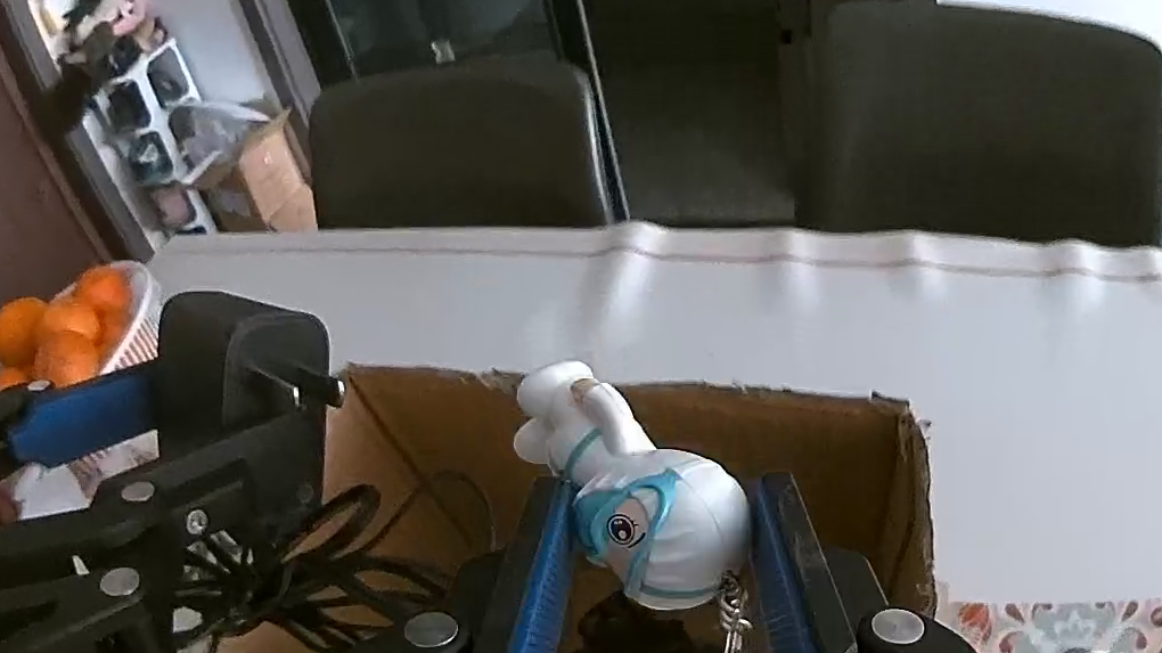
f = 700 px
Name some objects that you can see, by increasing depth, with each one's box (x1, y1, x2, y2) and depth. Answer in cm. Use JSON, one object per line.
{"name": "orange fruit", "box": [39, 295, 101, 349], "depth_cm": 45.5}
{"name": "orange fruit", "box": [73, 266, 131, 326], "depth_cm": 53.5}
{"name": "dark gray chair", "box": [309, 55, 620, 228], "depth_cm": 61.6}
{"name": "cardboard box", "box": [194, 113, 316, 231], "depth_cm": 161.2}

